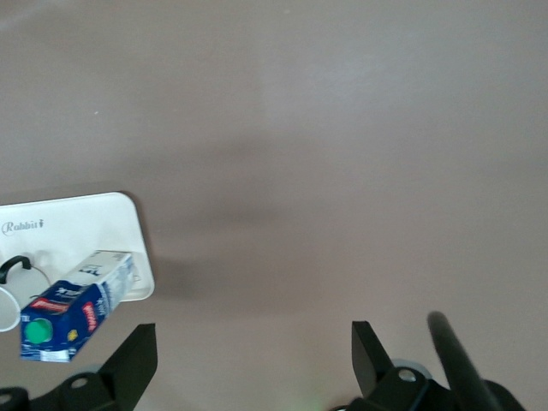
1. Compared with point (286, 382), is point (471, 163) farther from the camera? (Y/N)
N.
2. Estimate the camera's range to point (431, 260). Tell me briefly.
Point (431, 260) appears at a camera distance of 60.7 cm.
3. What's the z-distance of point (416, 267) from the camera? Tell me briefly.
Along the camera's viewing axis, point (416, 267) is 61.3 cm out.
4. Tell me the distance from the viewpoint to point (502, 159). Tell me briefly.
Along the camera's viewing axis, point (502, 159) is 55.1 cm out.
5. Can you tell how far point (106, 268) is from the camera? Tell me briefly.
From the viewpoint of this photo, point (106, 268) is 56.9 cm away.
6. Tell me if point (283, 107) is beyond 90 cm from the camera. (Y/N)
N.
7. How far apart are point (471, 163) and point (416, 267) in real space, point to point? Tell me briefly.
The estimated distance from point (416, 267) to point (471, 163) is 20.6 cm.
